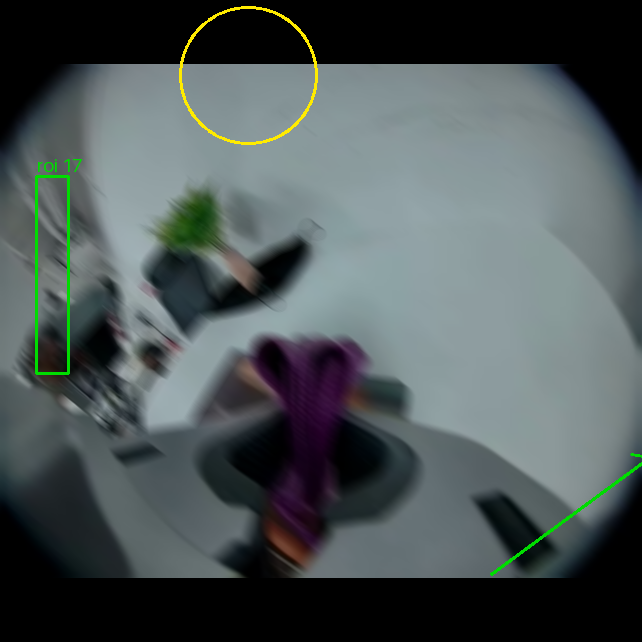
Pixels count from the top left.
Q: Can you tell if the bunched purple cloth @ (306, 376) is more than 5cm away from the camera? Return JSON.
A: {"estimate": true}
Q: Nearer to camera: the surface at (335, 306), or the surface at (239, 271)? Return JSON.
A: {"estimate": "surface at (335, 306)"}
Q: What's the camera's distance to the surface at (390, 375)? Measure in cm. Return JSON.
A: {"estimate_cm": 12.4}
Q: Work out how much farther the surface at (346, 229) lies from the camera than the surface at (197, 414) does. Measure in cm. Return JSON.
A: {"estimate_cm": 16.1}
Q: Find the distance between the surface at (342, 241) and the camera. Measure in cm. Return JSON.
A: {"estimate_cm": 36.2}
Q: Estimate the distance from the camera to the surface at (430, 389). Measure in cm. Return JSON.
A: {"estimate_cm": 10.3}
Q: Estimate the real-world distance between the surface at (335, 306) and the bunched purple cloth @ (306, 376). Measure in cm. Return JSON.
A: {"estimate_cm": 14.4}
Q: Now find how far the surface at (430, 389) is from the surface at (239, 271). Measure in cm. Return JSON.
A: {"estimate_cm": 44.0}
